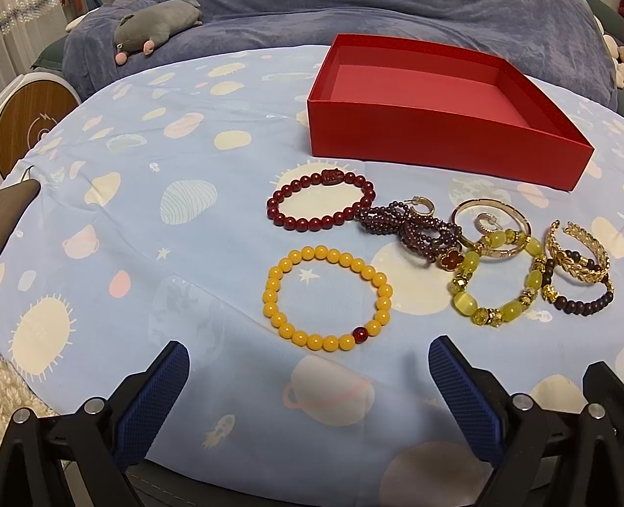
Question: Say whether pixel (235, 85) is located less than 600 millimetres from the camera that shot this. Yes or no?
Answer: yes

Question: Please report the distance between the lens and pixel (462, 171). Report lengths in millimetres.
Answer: 212 millimetres

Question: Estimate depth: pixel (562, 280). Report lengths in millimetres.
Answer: 147 millimetres

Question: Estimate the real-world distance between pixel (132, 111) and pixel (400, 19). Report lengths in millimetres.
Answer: 917 millimetres

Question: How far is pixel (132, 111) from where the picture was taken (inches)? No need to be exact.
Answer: 13 inches

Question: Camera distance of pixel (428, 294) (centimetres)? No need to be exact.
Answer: 15 centimetres

